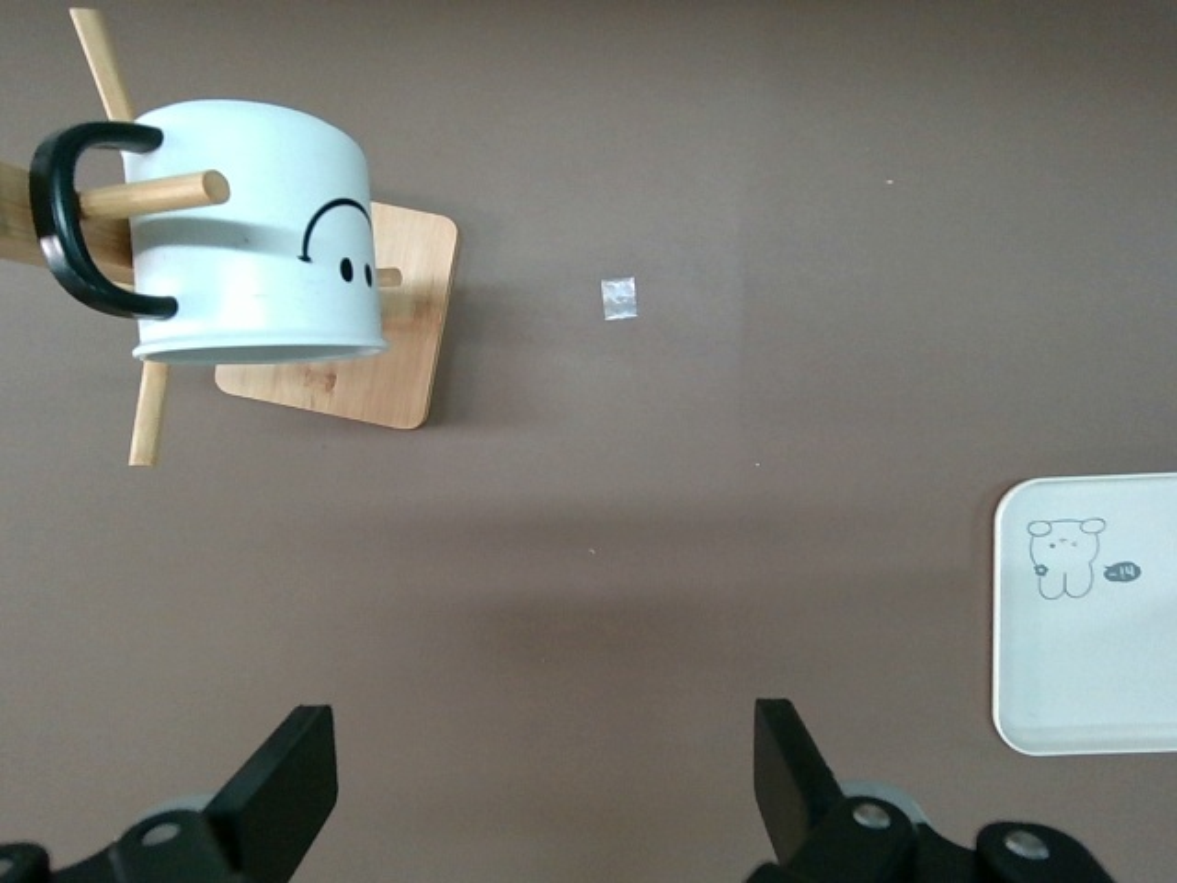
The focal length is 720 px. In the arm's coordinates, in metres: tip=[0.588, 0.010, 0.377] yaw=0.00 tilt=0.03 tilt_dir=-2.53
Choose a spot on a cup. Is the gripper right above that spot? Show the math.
Cup: pixel (263, 276)
Where the gripper would land: (594, 478)
Error right in the picture: about -0.106 m
Error up in the picture: about 0.116 m
Picture right, in the arm's axes = (cos(yaw), sin(yaw)) = (cos(0.00), sin(0.00)) = (1.000, 0.000)
Picture up, in the arm's axes = (-sin(yaw), cos(yaw)) = (0.000, 1.000)
Move = error right * picture right + error up * picture up = -0.106 * (1.000, 0.000) + 0.116 * (0.000, 1.000) = (-0.106, 0.116) m
Target = tip + move = (0.588, 0.010) + (-0.106, 0.116) = (0.482, 0.126) m
Distance to move = sqrt((-0.106)^2 + 0.116^2) = 0.157 m
Lined up (within 0.02 m)? 0.157 >= 0.02, so no
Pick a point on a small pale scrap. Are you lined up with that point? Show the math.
Small pale scrap: pixel (618, 293)
Where the gripper would land: (594, 478)
Error right in the picture: about 0.021 m
Error up in the picture: about 0.138 m
Picture right, in the arm's axes = (cos(yaw), sin(yaw)) = (cos(0.00), sin(0.00)) = (1.000, 0.000)
Picture up, in the arm's axes = (-sin(yaw), cos(yaw)) = (0.000, 1.000)
Move = error right * picture right + error up * picture up = 0.021 * (1.000, 0.000) + 0.138 * (0.000, 1.000) = (0.021, 0.138) m
Target = tip + move = (0.588, 0.010) + (0.021, 0.138) = (0.609, 0.148) m
Distance to move = sqrt(0.021^2 + 0.138^2) = 0.140 m
Lined up (within 0.02 m)? 0.140 >= 0.02, so no
